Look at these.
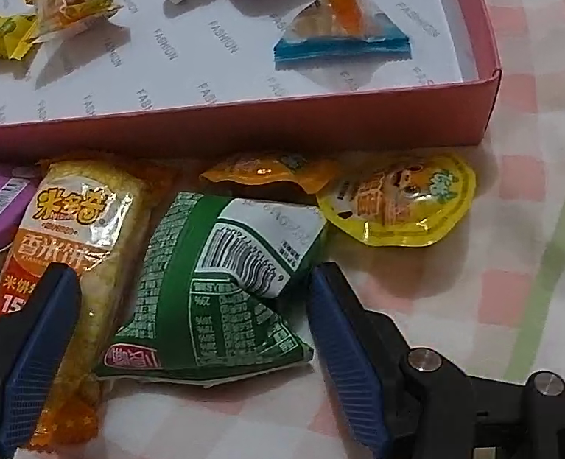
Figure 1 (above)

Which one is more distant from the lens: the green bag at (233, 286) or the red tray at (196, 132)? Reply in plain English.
Between the green bag at (233, 286) and the red tray at (196, 132), the more distant from the lens is the red tray.
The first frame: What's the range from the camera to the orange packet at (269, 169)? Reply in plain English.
The orange packet at (269, 169) sits 12.7 centimeters from the camera.
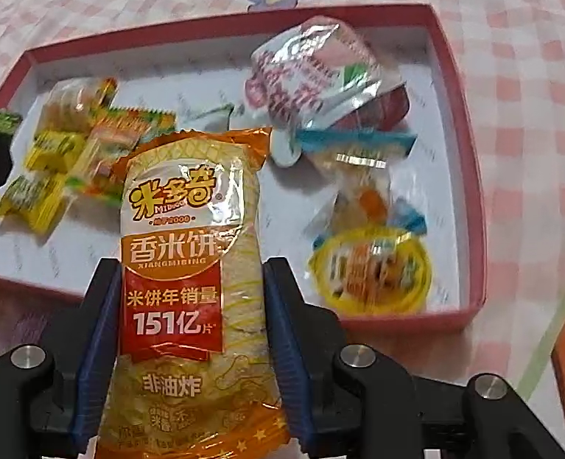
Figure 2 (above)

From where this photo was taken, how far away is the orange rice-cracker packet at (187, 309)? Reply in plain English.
The distance from the camera to the orange rice-cracker packet at (187, 309) is 10.5 centimeters.
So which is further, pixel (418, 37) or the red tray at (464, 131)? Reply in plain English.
When pixel (418, 37) and the red tray at (464, 131) are compared by camera distance, the farther is pixel (418, 37).
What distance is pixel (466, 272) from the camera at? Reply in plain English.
From the look of it, pixel (466, 272) is 17.3 centimeters from the camera.
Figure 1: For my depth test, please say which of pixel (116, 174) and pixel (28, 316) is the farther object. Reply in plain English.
Looking at pixel (116, 174) and pixel (28, 316), the one further back is pixel (116, 174).
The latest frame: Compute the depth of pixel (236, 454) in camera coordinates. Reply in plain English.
Measured from the camera, pixel (236, 454) is 10.0 centimeters away.
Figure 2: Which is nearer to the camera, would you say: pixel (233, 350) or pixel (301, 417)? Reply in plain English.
Of pixel (233, 350) and pixel (301, 417), the shallower in depth is pixel (301, 417).
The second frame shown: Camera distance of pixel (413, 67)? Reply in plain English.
The z-distance from the camera to pixel (413, 67) is 24.2 centimeters.
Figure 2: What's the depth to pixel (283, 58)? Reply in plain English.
Pixel (283, 58) has a depth from the camera of 22.3 centimeters.
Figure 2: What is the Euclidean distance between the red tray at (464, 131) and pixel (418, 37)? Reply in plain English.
In the real scene, the red tray at (464, 131) and pixel (418, 37) are separated by 8.5 centimeters, point to point.
